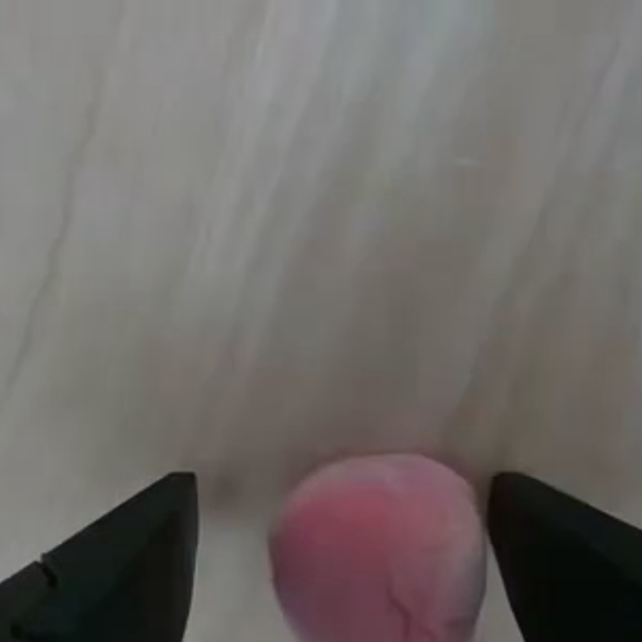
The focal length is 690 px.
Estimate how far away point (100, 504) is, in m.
0.113
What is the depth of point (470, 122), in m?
0.095
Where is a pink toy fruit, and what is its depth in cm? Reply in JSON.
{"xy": [379, 541], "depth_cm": 8.9}
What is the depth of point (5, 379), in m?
0.109
